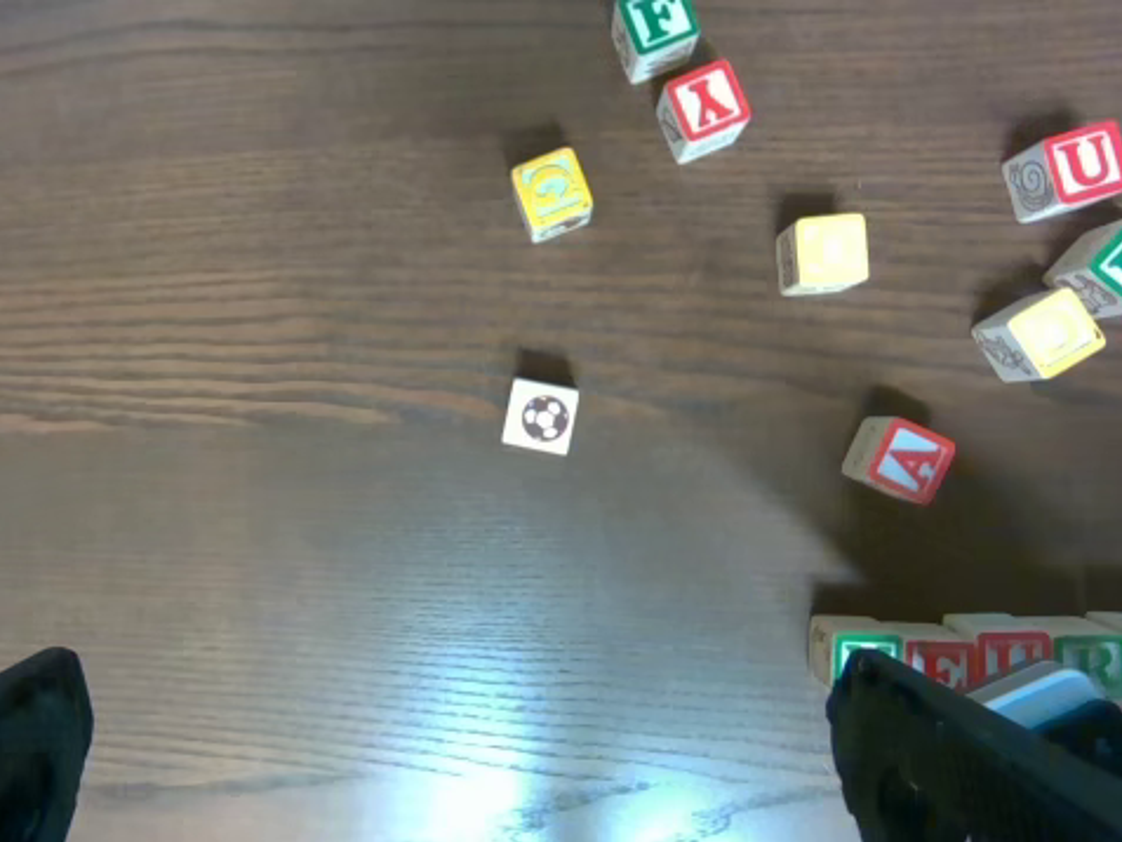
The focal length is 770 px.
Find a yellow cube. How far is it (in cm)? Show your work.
Pixel: (553, 196)
Edge pixels: (537, 158), (567, 232)
Size in the image = sqrt((567 - 537)^2 + (232 - 158)^2) = 80 px
Actual size ≈ 3.7 cm
Distance from the camera = focal length * actual size / size in the image = 770 * 3.7 / 80 = 35.6 cm
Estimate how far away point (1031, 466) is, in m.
0.35
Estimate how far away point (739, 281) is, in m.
0.37
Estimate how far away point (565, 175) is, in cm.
35.0
